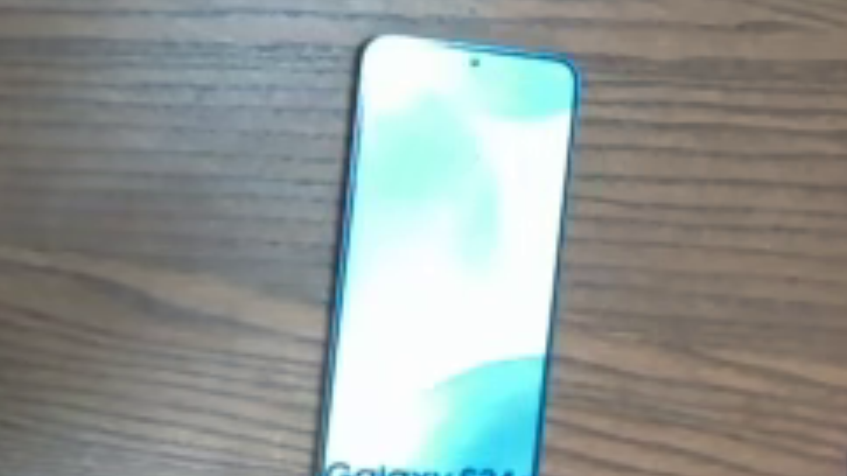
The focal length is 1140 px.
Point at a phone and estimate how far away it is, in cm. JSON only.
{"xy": [467, 110], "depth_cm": 37.6}
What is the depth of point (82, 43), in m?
0.361
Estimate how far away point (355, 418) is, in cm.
37.2
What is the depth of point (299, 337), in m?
0.376
